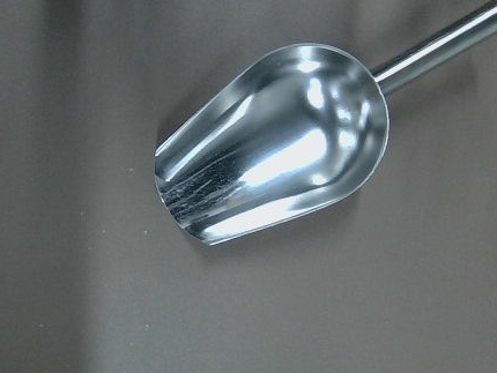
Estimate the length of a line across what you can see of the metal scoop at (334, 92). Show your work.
Actual size ≈ 8.4 cm
Opposite edges: (295, 45), (384, 151)
Size in the image = √((384 − 295)² + (151 − 45)²) = 138 px
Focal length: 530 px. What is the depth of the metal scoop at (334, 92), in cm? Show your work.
Distance = focal length × actual size / size in the image = 530 × 8.4 / 138 = 32.3 cm
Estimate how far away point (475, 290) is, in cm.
37.4
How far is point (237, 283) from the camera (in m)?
0.365
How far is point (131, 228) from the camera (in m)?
0.359
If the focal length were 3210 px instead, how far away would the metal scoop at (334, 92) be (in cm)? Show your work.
Distance = focal length × actual size / size in the image = 3210 × 8.4 / 138 = 195.4 cm
